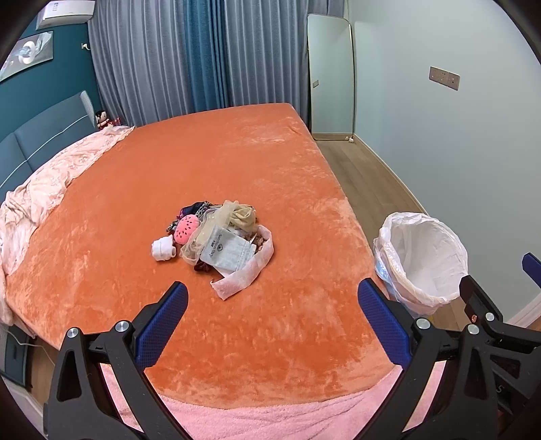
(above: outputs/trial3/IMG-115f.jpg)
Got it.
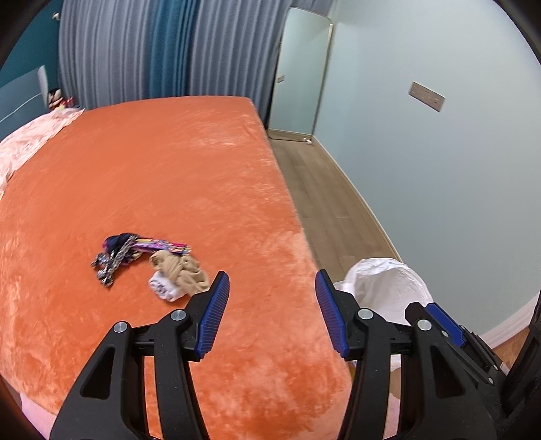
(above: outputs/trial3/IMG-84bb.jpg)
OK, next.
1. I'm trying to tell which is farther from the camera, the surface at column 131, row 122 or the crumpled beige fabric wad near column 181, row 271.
The surface at column 131, row 122 is the more distant one.
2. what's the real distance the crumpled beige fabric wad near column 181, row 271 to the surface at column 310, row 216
Around 106.7 centimetres.
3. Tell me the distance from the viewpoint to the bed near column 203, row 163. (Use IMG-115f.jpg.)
Roughly 77.9 centimetres.
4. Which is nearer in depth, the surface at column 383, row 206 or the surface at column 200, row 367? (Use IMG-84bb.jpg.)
It's the surface at column 200, row 367.
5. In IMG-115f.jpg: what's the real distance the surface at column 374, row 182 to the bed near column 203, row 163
129.2 centimetres or so.
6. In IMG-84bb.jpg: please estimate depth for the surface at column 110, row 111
Maybe 97.5 centimetres.
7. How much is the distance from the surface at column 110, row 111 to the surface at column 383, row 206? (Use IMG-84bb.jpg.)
They're about 198.0 centimetres apart.
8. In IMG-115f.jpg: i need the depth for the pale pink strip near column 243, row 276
Close to 37.3 centimetres.
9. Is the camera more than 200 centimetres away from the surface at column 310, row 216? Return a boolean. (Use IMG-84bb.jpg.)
False
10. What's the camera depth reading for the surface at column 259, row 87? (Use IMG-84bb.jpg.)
Depth: 168.0 centimetres.
